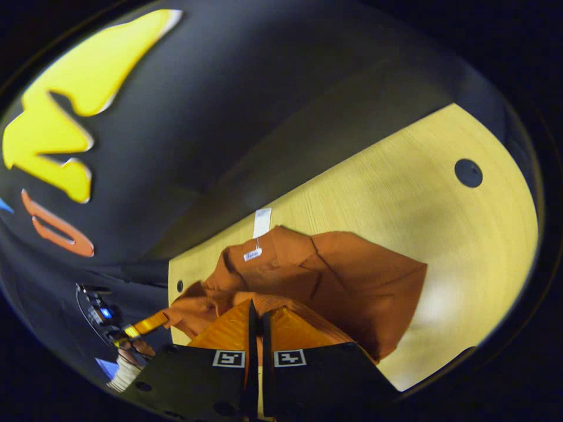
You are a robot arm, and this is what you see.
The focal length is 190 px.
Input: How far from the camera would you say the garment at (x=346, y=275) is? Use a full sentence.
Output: The camera's distance to the garment at (x=346, y=275) comes out to 10.2 inches.
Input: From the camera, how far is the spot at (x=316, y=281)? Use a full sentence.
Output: The spot at (x=316, y=281) sits 11.3 inches from the camera.
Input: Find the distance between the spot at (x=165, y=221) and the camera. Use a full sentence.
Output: Along the camera's viewing axis, the spot at (x=165, y=221) is 13.6 inches out.
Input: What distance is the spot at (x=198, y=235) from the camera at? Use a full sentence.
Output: Measured from the camera, the spot at (x=198, y=235) is 18.6 inches away.
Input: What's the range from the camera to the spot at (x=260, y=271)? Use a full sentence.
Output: In camera coordinates, the spot at (x=260, y=271) has a depth of 14.6 inches.
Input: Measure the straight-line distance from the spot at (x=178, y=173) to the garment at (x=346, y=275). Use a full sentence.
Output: Going straight from the spot at (x=178, y=173) to the garment at (x=346, y=275) covers 12.0 inches.
